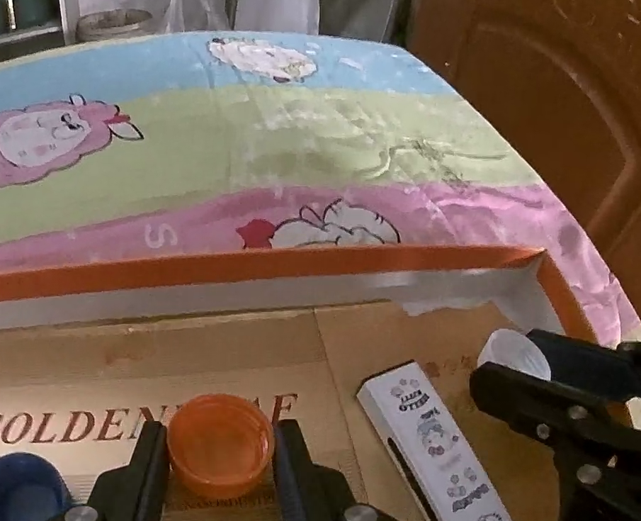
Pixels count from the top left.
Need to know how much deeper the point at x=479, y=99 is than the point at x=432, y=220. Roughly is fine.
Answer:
0.51 meters.
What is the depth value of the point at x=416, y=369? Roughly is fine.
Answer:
0.15 meters.
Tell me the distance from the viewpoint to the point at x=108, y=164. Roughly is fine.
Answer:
0.21 meters.
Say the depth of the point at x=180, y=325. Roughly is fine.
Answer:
0.15 meters.
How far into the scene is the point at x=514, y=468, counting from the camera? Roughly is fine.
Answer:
0.14 meters.
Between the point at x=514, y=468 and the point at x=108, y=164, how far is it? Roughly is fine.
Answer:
0.24 meters.
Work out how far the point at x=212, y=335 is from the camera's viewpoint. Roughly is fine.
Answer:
0.15 meters.
